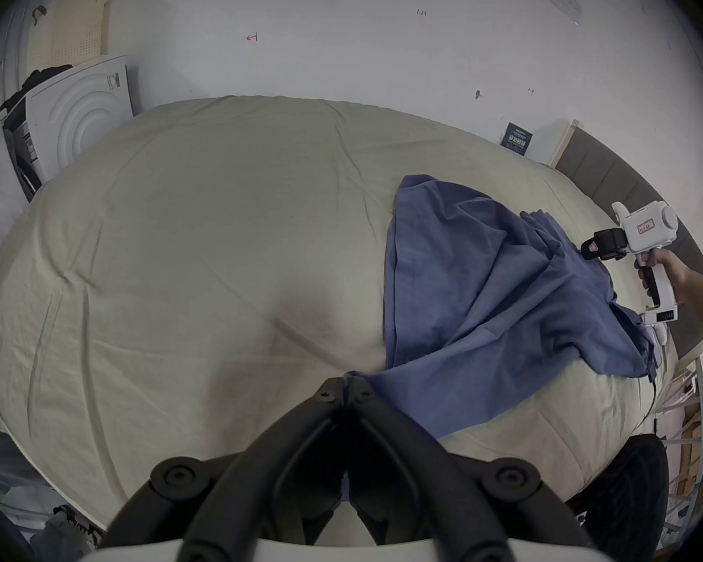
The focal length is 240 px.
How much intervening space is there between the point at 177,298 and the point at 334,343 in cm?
14.0

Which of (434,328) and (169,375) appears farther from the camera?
(434,328)

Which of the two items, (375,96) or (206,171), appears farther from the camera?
(375,96)

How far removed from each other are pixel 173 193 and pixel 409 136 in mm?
519

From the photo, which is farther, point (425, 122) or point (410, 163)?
point (425, 122)

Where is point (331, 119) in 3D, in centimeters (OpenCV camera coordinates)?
(-4.8, -41.0, 50.9)

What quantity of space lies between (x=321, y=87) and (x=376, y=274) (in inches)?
37.94

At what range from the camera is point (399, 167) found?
369 millimetres

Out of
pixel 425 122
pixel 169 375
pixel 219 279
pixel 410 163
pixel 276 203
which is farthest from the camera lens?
pixel 425 122

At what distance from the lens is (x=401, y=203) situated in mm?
269

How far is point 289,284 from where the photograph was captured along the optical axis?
0.649 feet

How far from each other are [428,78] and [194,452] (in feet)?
3.967

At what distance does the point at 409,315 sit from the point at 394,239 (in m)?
0.087

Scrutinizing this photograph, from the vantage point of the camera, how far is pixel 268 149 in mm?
348

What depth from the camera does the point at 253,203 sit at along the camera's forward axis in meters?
0.254

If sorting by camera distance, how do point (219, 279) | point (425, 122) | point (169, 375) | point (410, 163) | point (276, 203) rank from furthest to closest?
point (425, 122)
point (410, 163)
point (276, 203)
point (219, 279)
point (169, 375)

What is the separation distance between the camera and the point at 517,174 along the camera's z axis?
53.7 centimetres

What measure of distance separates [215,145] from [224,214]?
232 millimetres

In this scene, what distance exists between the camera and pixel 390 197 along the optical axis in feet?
0.995

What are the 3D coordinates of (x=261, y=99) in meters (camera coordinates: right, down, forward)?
(-0.310, -0.628, 0.625)

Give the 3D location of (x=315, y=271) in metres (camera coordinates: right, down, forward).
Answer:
(-0.032, -0.008, 0.210)

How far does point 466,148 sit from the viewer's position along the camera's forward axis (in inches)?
21.84

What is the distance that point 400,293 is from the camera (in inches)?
7.99
